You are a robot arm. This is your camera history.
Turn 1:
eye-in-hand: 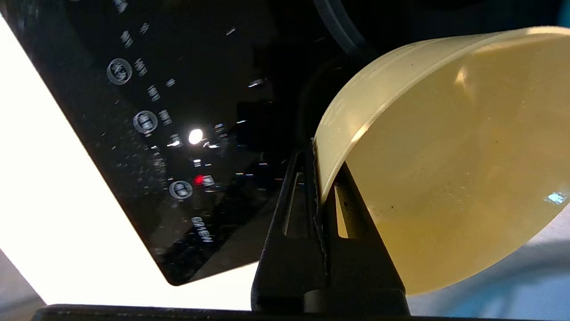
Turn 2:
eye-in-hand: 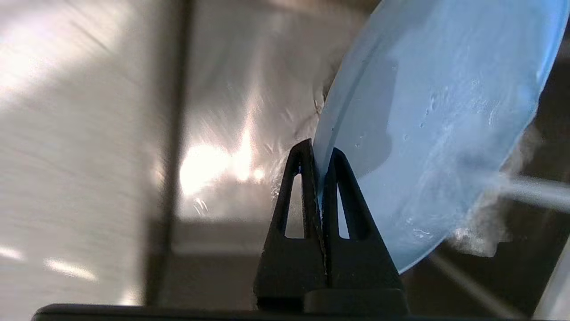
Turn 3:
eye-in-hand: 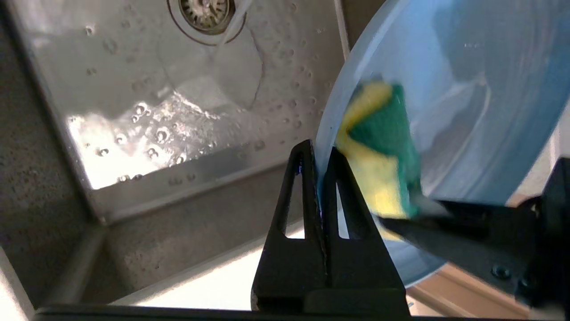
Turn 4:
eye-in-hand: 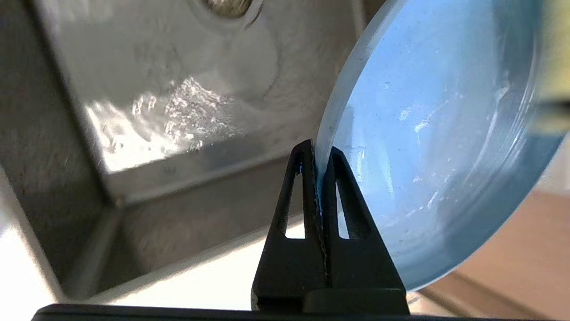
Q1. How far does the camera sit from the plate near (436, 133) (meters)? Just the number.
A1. 0.175

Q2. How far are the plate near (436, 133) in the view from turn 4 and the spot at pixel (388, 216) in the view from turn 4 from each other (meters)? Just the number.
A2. 0.059

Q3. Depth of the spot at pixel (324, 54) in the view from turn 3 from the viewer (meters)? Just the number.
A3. 0.503

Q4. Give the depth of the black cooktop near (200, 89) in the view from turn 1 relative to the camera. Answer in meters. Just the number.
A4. 0.169

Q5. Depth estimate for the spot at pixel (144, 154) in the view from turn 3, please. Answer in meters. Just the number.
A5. 0.397

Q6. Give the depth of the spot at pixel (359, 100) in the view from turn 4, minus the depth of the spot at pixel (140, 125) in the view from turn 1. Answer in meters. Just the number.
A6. -0.041

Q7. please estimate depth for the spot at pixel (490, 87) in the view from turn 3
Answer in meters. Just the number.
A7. 0.180

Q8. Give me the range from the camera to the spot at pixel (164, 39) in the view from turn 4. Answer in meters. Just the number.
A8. 0.383

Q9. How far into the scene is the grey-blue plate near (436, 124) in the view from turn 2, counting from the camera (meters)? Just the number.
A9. 0.180

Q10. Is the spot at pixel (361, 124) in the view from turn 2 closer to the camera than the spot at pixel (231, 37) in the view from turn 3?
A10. Yes

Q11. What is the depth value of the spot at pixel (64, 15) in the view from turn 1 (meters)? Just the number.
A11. 0.150

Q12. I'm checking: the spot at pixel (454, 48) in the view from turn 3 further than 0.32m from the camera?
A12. No

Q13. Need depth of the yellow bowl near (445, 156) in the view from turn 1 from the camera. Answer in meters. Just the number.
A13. 0.177

